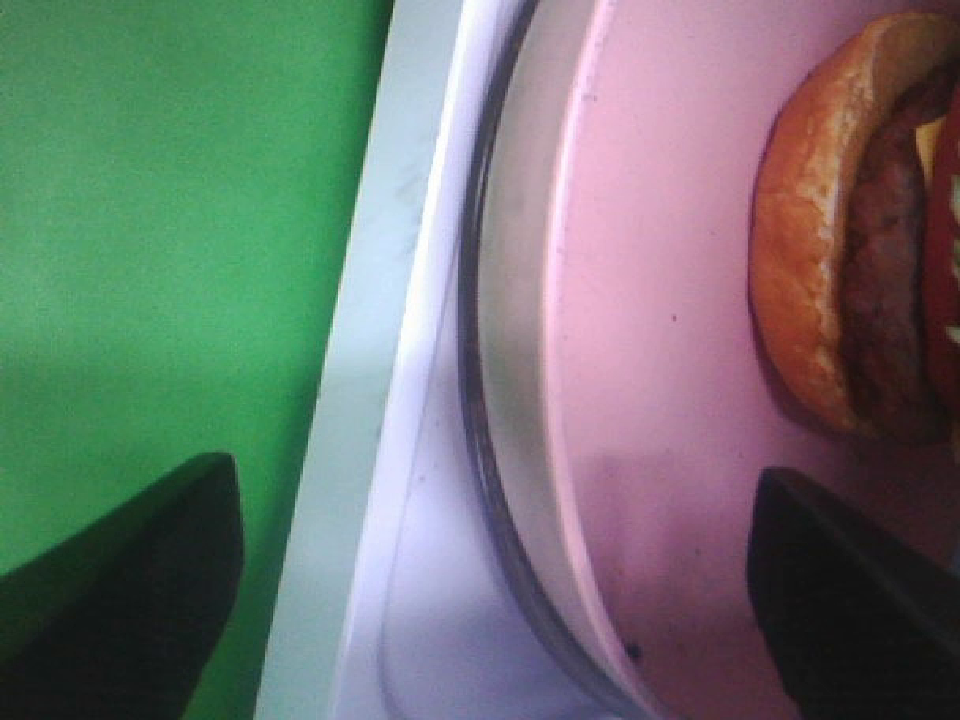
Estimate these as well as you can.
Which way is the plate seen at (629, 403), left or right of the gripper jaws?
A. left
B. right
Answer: B
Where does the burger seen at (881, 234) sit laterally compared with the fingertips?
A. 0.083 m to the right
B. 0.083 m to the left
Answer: A
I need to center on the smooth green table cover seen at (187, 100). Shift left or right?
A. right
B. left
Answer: B
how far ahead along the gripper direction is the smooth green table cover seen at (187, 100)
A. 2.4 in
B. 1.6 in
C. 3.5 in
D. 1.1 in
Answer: A
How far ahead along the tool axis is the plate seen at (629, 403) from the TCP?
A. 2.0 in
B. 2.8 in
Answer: A
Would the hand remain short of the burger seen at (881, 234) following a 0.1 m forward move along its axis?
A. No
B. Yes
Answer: A
